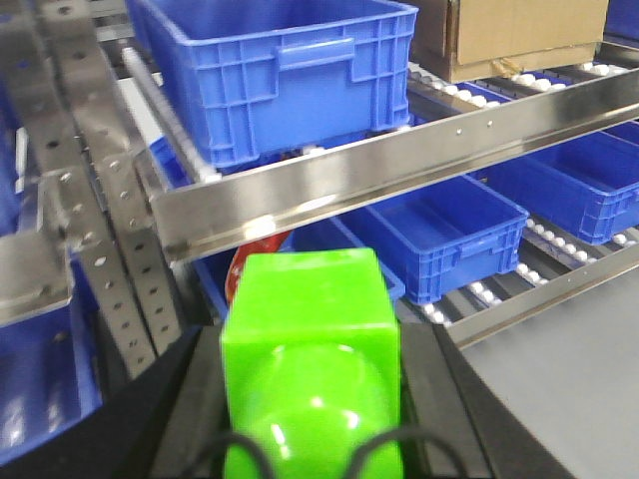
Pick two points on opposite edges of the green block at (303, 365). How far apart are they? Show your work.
True size ≈ 3.3 cm
Edges: (224, 370), (399, 360)
Size in the image = √((399 - 224)² + (370 - 360)²) = 175 px
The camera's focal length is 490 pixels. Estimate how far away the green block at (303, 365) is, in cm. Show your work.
Distance from the camera = focal length · true size / size in the image = 490 · 3.3 / 175 = 9.2 cm
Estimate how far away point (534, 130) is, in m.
0.789
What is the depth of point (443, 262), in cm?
113.7
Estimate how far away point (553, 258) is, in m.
1.363
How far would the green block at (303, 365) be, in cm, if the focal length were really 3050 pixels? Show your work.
Distance from the camera = focal length · true size / size in the image = 3050 · 3.3 / 175 = 57.5 cm
